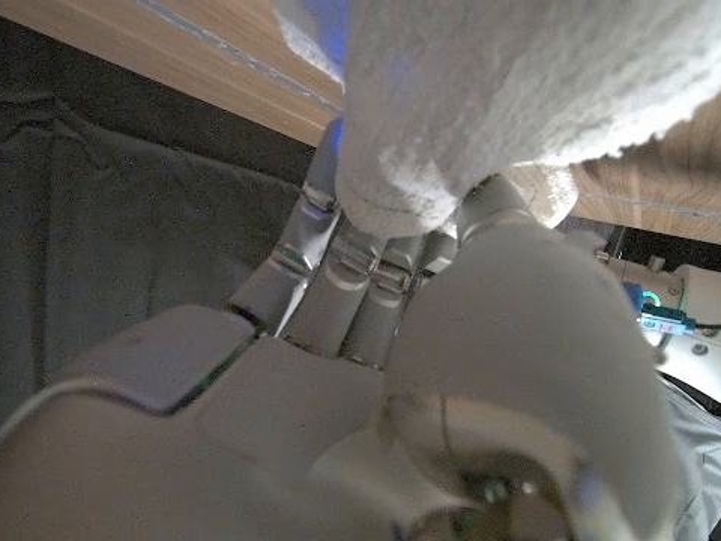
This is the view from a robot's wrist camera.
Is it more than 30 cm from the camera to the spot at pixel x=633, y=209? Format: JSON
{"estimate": true}
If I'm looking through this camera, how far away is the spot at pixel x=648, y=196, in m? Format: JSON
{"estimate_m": 0.317}
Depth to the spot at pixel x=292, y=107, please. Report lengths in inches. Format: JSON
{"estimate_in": 15.5}
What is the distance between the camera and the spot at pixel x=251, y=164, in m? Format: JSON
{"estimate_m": 0.560}
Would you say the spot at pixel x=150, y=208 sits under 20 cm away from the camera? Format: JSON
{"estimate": false}
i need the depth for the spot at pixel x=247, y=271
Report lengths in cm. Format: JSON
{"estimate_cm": 59.9}
